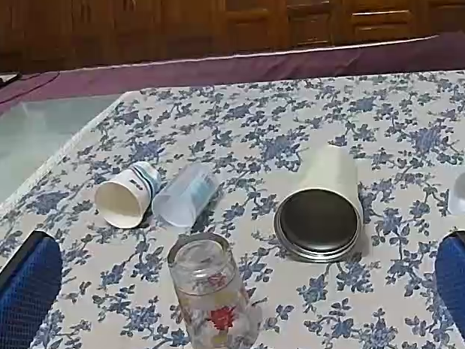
**Question:** To grasp the white paper cup near (123,197), what opening width is needed?
Options: 22.3 centimetres | 11.9 centimetres | 41.8 centimetres | 6.3 centimetres
**Answer:** 6.3 centimetres

**Question:** Estimate how far from the lens the white paper cup near (123,197) is.
Options: 57.3 centimetres | 122.7 centimetres | 262.8 centimetres
**Answer:** 57.3 centimetres

